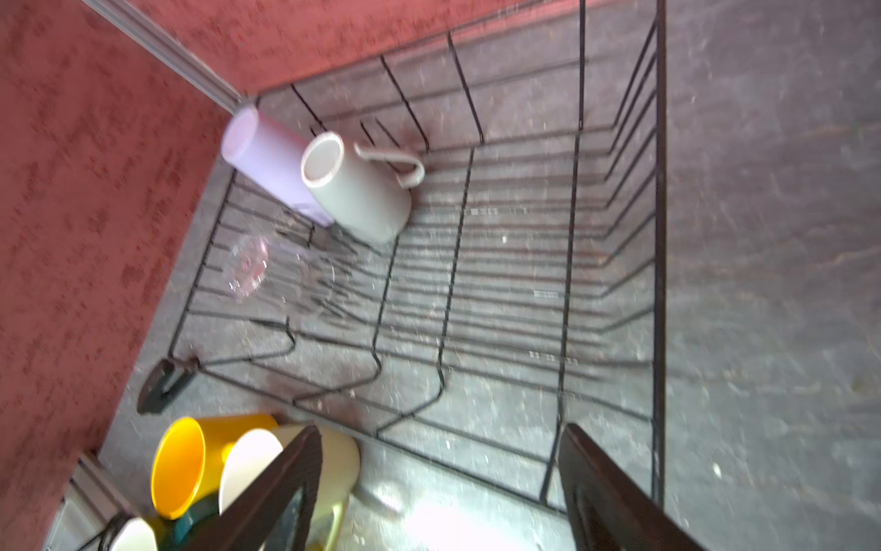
**how far r the fingers from the lilac tumbler at (261, 148)
A) 0.33 meters B) 0.79 meters C) 0.21 meters D) 0.51 meters**
A)

**Does the TCP fall short of the mug at (359, 192) after 0.5 meters along its heading?
A) No B) Yes**
A)

**How far is the mug at (359, 192) displaced sideways from the gripper fingers?
A) 0.08 meters left B) 0.08 meters right**
A)

